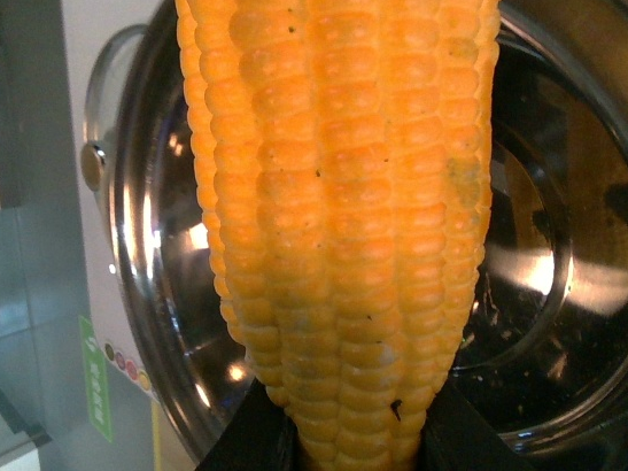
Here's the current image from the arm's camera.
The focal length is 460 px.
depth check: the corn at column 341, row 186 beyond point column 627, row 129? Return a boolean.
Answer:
false
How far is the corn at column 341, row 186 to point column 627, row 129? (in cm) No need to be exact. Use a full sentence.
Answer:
The corn at column 341, row 186 and point column 627, row 129 sit about 7 cm from each other.
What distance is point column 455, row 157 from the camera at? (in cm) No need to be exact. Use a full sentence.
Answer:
From the viewpoint of this photo, point column 455, row 157 is 6 cm away.
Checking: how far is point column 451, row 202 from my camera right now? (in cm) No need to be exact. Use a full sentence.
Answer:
The z-distance from the camera to point column 451, row 202 is 6 cm.
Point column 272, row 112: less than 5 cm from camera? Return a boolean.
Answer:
false
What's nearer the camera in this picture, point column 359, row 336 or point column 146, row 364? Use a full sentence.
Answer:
Between point column 359, row 336 and point column 146, row 364, the one closer to the camera is point column 359, row 336.
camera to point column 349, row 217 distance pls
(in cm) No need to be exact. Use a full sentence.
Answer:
In this image, the depth of point column 349, row 217 is roughly 6 cm.
